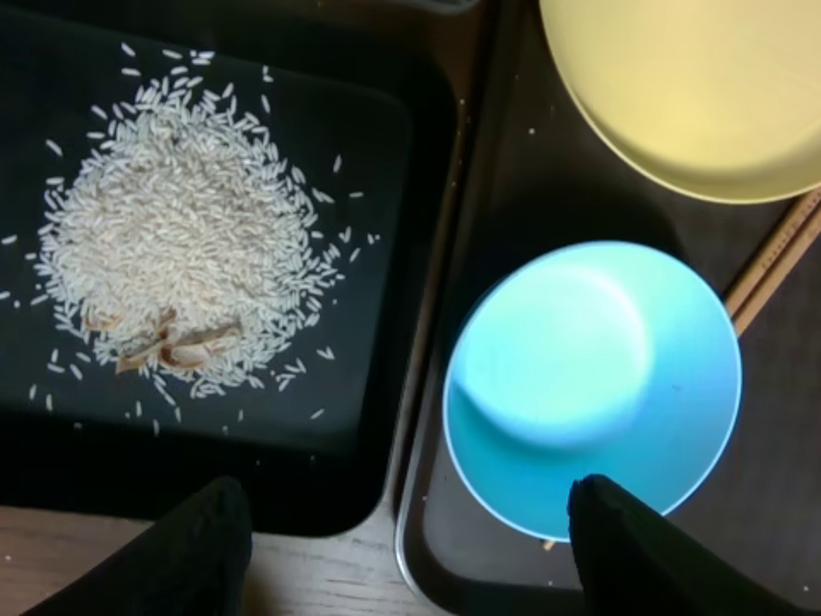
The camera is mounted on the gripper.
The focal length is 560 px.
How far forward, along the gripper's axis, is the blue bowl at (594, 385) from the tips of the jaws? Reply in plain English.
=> 5.8 in or so.
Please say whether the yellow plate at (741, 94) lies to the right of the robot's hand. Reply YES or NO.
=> YES
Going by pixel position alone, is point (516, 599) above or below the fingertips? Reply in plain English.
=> In the image, point (516, 599) is below the fingertips.
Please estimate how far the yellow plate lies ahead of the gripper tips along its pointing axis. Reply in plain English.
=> It's 7.6 in.
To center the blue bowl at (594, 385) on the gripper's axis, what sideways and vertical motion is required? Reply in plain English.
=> You'd move 3.5 in to the right and 2.9 in down.
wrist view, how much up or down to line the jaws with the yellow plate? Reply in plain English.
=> Jog 2.0 in up.
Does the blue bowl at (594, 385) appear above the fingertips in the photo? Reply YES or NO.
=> YES.
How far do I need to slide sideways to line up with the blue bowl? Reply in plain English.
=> About 3.5 in to the right, I think.
